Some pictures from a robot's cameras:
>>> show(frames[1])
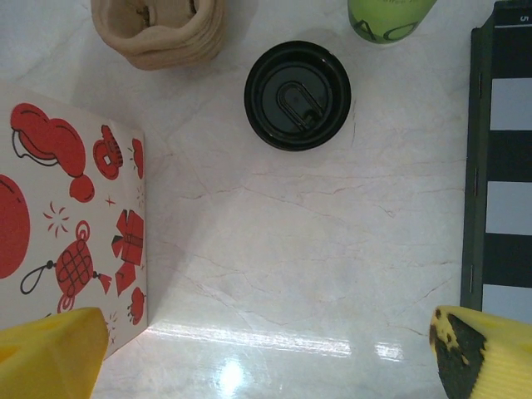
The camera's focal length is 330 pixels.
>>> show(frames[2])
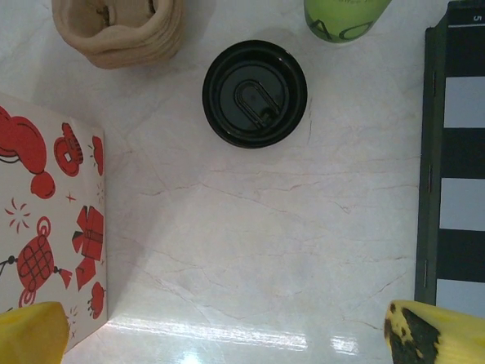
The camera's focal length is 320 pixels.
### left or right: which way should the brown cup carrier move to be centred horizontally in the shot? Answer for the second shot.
right

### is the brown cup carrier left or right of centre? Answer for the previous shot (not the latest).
left

